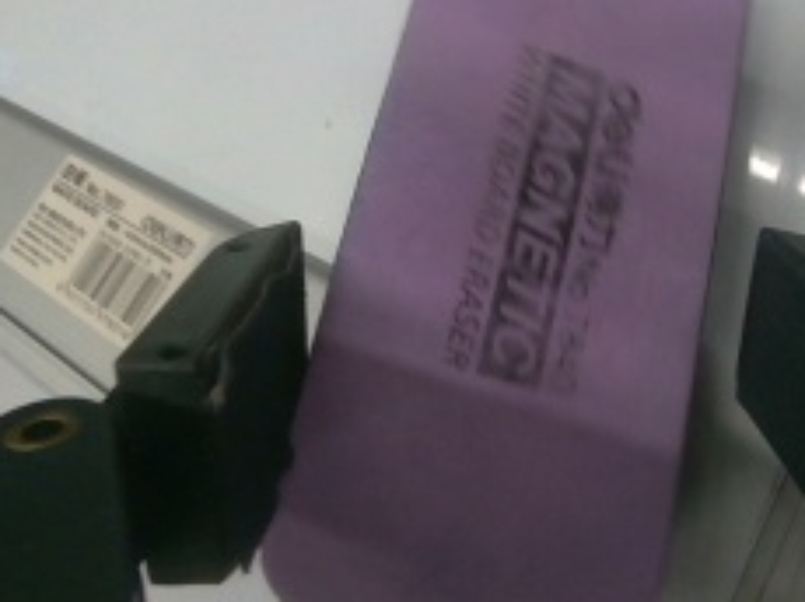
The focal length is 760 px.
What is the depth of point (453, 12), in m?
0.104
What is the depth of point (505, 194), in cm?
9.5
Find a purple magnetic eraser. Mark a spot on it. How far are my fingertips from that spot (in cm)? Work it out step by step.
Where the fingertips would meet: at (510, 285), depth ≈ 11.2 cm
Purple magnetic eraser: at (470, 533), depth ≈ 8.5 cm
Forward = object depth − fingertip depth = 8.5 − 11.2 = -2.7 cm
Right of the fingertips ≈ -0.7 cm
Down from the fingertips ≈ 2.6 cm
Straight-line distance = √(forward² + right² + down²) = √((-2.7)² + (-0.7)² + 2.6²) = 3.8 cm
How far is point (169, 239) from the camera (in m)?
0.165
